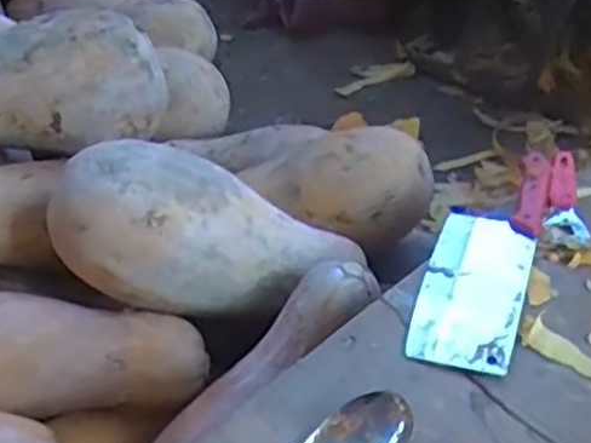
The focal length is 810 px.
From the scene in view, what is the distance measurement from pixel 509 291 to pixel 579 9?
3.440ft

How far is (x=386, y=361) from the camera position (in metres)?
0.691

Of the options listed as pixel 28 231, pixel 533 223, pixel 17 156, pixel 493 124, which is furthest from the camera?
pixel 493 124

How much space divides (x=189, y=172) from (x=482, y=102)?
2.841ft

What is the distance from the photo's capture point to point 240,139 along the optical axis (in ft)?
4.268

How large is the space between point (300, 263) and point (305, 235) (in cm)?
6.2

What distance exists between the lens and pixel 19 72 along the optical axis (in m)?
1.019

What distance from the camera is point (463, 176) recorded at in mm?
1382

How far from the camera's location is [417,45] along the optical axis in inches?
76.71

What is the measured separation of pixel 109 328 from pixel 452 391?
37.2 centimetres

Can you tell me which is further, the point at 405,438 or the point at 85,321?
the point at 85,321

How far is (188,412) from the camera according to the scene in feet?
2.643

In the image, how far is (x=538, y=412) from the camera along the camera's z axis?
657 millimetres

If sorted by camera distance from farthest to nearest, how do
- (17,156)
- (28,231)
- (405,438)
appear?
1. (17,156)
2. (28,231)
3. (405,438)

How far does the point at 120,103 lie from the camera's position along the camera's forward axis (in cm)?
107.3

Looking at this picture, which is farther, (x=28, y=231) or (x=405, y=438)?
(x=28, y=231)

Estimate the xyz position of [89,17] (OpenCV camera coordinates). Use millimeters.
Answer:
(-272, -268, 1071)

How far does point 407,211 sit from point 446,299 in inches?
9.69

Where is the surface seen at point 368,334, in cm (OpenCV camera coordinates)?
(6.5, 10.1, 71.4)

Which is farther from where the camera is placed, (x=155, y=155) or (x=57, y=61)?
(x=57, y=61)

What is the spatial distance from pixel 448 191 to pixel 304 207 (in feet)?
1.375

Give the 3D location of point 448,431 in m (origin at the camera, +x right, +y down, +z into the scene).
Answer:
(0.122, 0.168, 0.641)

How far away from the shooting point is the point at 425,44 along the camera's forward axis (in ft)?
6.425
